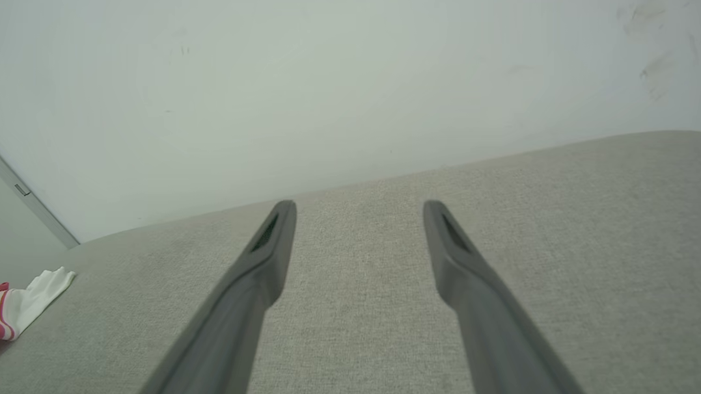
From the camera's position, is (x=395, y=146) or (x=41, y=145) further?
(x=41, y=145)

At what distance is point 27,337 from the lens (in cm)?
38.0

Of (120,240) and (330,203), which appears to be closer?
(330,203)

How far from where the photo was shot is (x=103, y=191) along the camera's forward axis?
797mm

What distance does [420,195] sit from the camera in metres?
0.39

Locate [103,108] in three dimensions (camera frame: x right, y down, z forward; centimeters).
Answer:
(-53.3, -19.2, 66.8)

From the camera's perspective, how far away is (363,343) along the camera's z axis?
0.777 feet

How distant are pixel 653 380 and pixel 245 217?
46.6cm

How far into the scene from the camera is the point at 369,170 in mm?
647

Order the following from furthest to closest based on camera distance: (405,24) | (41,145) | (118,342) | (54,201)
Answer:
1. (54,201)
2. (41,145)
3. (405,24)
4. (118,342)

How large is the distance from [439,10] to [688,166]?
38.0 centimetres

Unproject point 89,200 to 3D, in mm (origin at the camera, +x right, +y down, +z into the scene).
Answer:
(-688, 9, 823)

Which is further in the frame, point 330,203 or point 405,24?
point 405,24

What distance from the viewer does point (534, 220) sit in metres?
0.29

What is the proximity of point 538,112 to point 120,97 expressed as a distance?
2.673 ft

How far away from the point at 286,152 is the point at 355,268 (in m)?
0.41

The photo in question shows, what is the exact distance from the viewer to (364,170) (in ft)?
2.13

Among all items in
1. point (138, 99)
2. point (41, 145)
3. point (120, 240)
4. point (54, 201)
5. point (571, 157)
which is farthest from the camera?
point (54, 201)

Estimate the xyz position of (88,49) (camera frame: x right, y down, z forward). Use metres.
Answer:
(-0.517, -0.291, 0.603)

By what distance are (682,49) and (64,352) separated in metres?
0.93

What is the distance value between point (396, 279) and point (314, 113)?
411mm

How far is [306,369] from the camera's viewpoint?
0.766ft

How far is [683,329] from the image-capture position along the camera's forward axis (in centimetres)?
18.2
